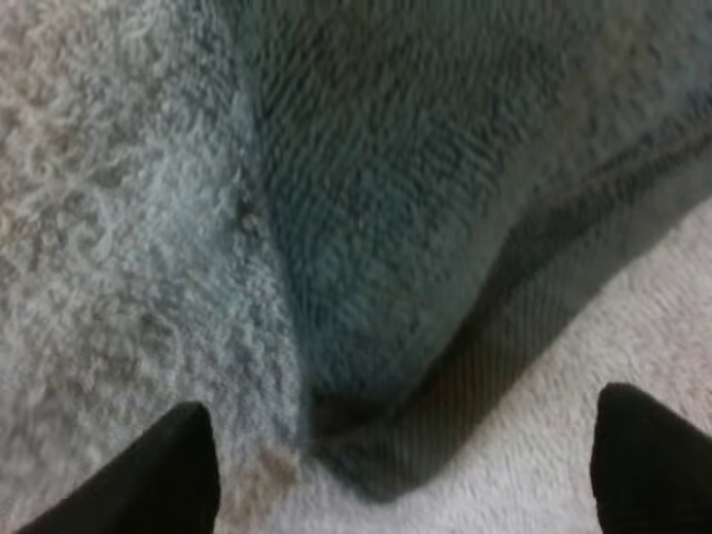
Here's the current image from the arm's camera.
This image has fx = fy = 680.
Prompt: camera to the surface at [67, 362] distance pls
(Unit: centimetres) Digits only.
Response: 14

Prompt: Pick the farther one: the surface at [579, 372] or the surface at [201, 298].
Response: surface at [579, 372]

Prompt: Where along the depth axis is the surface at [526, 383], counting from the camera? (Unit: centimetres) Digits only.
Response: 17

